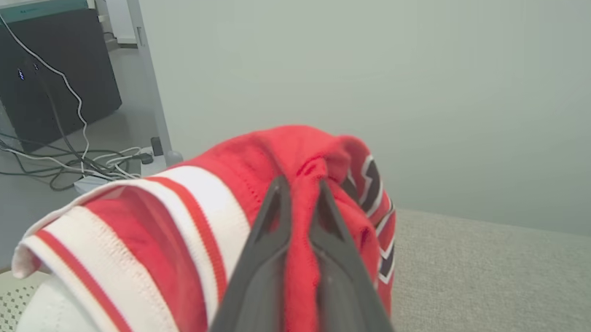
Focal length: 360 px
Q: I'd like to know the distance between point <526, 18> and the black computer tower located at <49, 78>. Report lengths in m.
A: 1.638 m
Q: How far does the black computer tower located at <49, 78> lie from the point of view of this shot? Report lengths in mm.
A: 1446 mm
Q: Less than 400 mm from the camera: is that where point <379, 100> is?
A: no
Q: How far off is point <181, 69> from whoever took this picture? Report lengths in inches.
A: 27.6 in
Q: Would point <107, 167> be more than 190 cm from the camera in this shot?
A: no
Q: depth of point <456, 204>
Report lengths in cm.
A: 65.3 cm
